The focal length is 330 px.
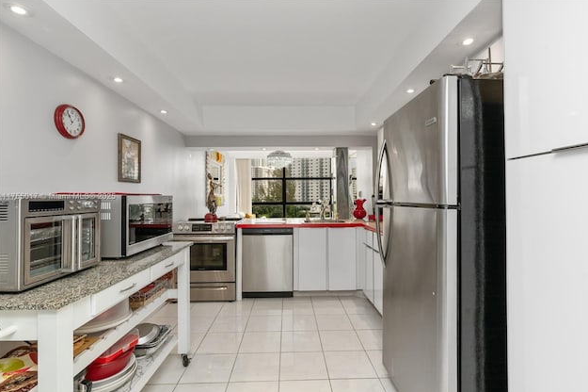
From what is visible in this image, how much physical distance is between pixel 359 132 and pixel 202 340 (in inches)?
125

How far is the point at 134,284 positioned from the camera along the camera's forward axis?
5.35 feet

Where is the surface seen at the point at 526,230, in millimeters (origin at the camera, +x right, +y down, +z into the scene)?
(758, 112, 1071)

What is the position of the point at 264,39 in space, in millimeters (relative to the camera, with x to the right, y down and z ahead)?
(-215, -1159, 2450)

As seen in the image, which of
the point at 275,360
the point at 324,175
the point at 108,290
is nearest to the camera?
the point at 108,290

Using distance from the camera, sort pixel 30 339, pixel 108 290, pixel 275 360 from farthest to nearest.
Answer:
pixel 275 360 → pixel 108 290 → pixel 30 339

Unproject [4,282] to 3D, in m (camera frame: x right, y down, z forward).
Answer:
(-1.06, 0.31, 1.21)

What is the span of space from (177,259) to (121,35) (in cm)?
154

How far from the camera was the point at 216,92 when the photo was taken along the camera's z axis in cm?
372

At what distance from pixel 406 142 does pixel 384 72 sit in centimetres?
156

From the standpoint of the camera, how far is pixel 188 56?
9.04 feet

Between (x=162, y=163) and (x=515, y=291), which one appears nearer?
(x=515, y=291)

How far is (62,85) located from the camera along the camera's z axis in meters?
2.13

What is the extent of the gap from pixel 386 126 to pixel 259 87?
1.85 metres

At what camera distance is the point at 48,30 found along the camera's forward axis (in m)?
1.77

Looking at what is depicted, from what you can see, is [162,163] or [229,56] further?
[162,163]

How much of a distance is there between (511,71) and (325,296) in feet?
11.3

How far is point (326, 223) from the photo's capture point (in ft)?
13.4

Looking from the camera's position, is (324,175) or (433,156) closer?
(433,156)

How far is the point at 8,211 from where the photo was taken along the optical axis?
1232 mm

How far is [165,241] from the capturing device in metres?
2.45

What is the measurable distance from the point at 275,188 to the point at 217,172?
2086 mm

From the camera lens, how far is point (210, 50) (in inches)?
104
